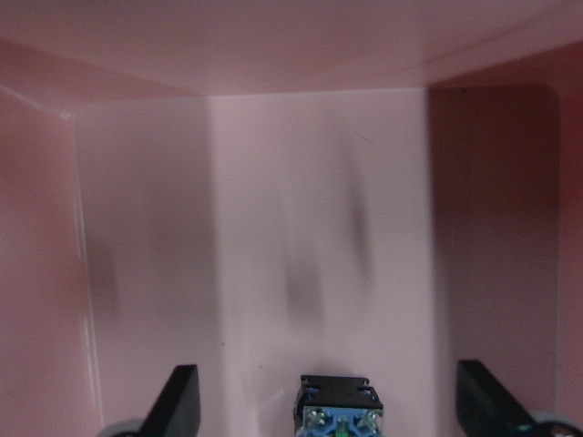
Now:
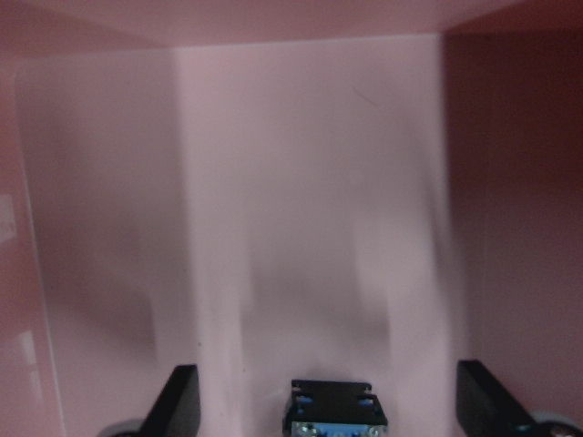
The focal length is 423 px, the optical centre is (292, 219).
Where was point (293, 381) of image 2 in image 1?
[303, 376]
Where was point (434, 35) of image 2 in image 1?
[420, 89]
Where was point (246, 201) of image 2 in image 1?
[265, 222]
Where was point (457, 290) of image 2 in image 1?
[442, 299]
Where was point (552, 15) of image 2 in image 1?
[515, 76]
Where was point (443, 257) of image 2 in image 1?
[429, 271]
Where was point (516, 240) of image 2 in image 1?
[491, 257]
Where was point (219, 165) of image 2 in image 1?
[243, 192]
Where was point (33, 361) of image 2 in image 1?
[81, 357]
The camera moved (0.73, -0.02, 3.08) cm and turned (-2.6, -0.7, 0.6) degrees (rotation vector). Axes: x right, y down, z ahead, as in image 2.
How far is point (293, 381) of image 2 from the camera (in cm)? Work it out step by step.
Match in image 1: (303, 376)
Lens distortion: small
Without the rotation = (303, 376) rotated by (2.6, 0.7, -0.6) degrees = (309, 354)
Parallax in y = 354 - 381 = -27 px
Pixels from centre = 354 - 219 = 135 px
Depth = (focal length * move down - pixels from centre * move ahead) / parallax = (423 * (-0.02) - 135 * 3.08) / (-27) = (-8.46 - 415.8) / (-27) = -424.26 / (-27) = 15.7 cm
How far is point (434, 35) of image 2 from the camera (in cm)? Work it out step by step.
Match in image 1: (420, 89)
Lens distortion: small
Without the rotation = (420, 89) rotated by (2.6, 0.7, -0.6) degrees = (426, 66)
Parallax in y = 66 - 35 = 31 px
Pixels from centre = 66 - 219 = -153 px
Depth = (focal length * move down - pixels from centre * move ahead) / parallax = (423 * (-0.02) - (-153) * 3.08) / 31 = (-8.46 - (-471.24)) / 31 = 462.78 / 31 = 14.9 cm
